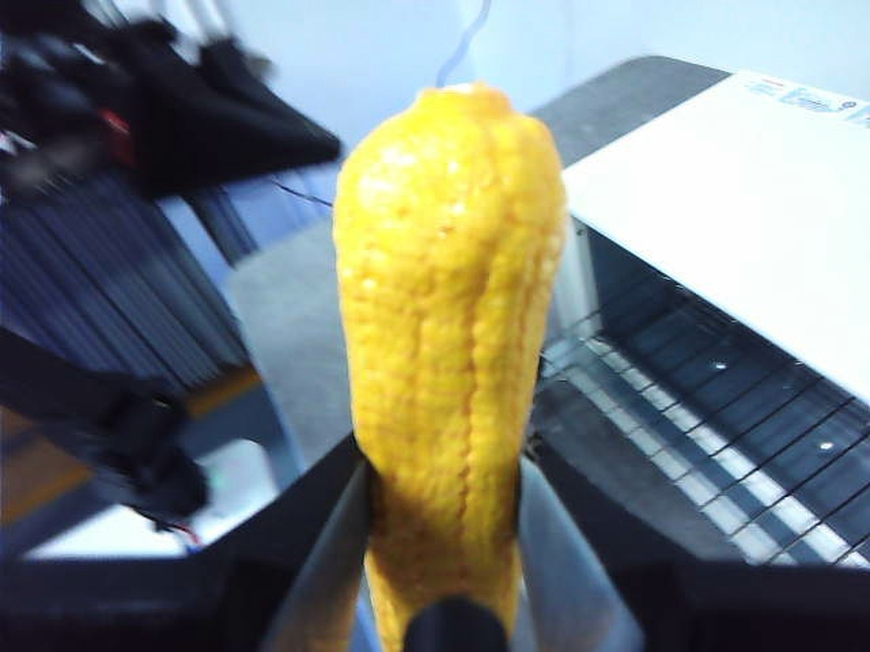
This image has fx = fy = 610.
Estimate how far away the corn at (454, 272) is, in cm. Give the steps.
Actual span ≈ 7.8 cm
Edges: (437, 90), (486, 606)
Apparent span = √((486 − 437)² + (606 − 90)²) = 518 px
Distance from the camera = focal length × actual span ÷ apparent span = 610 × 7.8 ÷ 518 = 9.2 cm
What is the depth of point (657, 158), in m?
0.450
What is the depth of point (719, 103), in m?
0.477
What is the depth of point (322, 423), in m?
0.626
